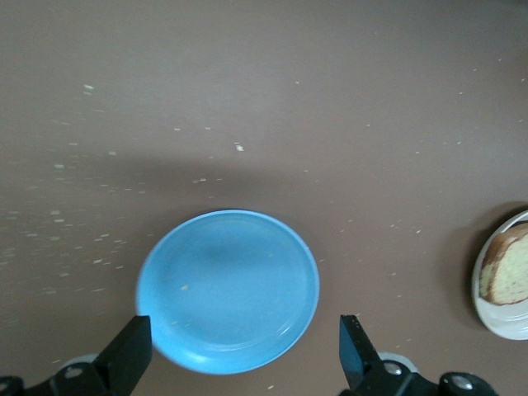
**Find the displacement vector from the gripper fingertips to the slice, in cm, with components along the camera axes, x right, y down, z forward.**
(30.5, 1.6, 22.8)

